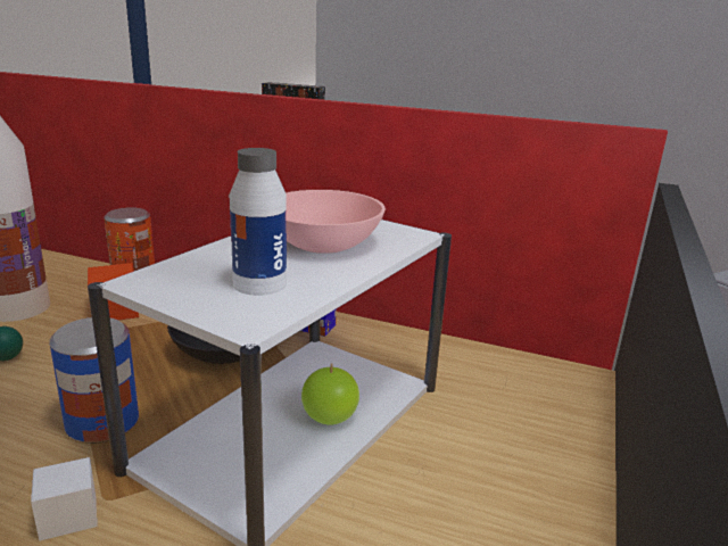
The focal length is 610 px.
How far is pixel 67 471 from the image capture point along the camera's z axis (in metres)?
0.515

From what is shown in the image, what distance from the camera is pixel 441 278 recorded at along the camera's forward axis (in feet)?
2.208

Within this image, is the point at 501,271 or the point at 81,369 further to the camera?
the point at 501,271

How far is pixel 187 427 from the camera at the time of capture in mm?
633

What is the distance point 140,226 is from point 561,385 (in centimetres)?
62.6

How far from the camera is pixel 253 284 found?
1.629ft

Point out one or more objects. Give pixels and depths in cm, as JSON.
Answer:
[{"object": "can", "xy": [87, 381], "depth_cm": 58.2}]

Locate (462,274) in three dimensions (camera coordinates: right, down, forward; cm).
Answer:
(17.3, 0.3, 108.8)

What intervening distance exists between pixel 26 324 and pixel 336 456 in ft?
1.665

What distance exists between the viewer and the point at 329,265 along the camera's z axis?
567 millimetres

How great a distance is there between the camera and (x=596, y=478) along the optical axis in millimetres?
609

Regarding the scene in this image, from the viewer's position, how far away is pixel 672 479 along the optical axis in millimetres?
371

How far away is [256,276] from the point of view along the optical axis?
0.494 metres

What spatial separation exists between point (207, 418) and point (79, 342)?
154mm

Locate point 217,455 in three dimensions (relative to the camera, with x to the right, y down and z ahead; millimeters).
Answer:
(-143, 178, 595)

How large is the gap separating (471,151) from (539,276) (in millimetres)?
239
